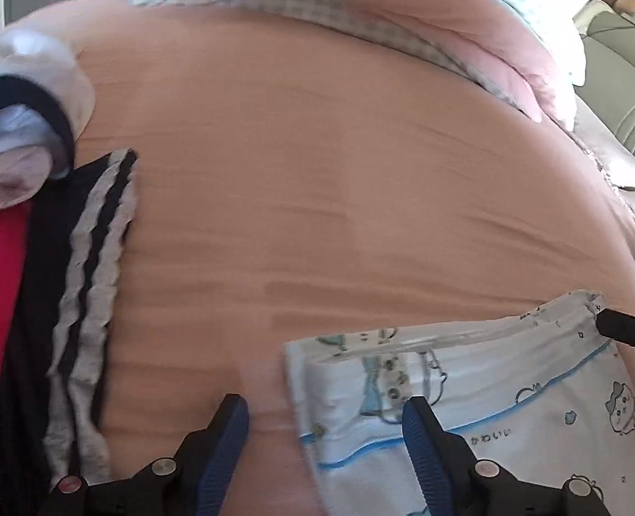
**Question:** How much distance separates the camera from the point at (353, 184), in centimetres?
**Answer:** 21.5 centimetres.

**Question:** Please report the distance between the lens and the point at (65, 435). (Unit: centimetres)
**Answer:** 7.8 centimetres.

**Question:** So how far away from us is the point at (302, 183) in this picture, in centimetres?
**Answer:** 20.2 centimetres.

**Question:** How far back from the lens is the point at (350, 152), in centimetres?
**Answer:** 23.9 centimetres.

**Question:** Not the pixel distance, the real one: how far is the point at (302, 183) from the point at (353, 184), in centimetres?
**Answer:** 3.4 centimetres.

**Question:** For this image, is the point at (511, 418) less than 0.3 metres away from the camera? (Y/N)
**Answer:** Y.

